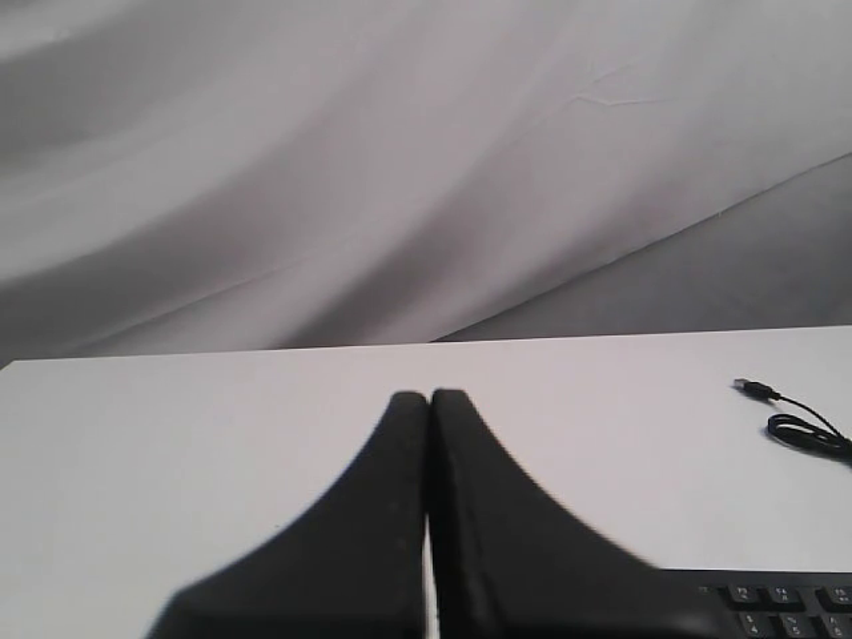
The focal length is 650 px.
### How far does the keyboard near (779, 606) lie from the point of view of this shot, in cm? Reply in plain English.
25.3 cm from the camera.

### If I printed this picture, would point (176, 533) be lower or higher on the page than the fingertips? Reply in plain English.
Point (176, 533) is lower in the picture.

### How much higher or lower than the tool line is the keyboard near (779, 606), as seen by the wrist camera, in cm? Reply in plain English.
13.0 cm down.

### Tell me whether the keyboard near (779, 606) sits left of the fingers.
No

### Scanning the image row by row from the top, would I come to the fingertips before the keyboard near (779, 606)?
Yes.

